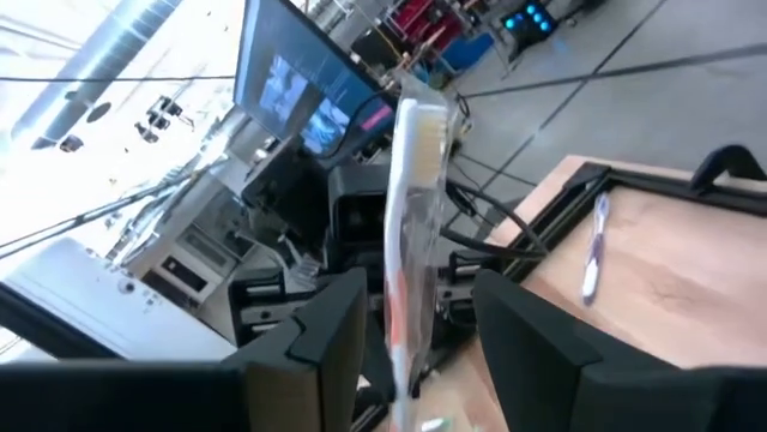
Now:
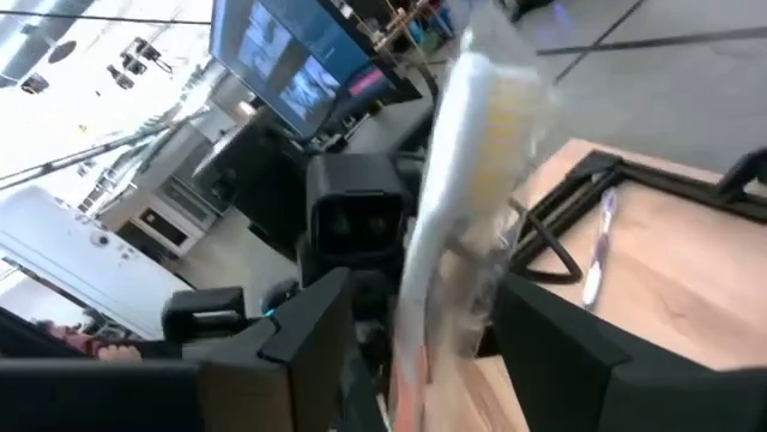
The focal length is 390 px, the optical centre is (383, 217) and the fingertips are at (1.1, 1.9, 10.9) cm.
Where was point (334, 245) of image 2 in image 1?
[352, 234]
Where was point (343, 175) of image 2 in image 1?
[355, 180]
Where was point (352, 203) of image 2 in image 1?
[363, 201]
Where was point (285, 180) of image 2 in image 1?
[312, 193]
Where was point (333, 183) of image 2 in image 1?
[348, 186]
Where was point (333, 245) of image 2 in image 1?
[351, 234]
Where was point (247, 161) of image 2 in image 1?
[284, 174]
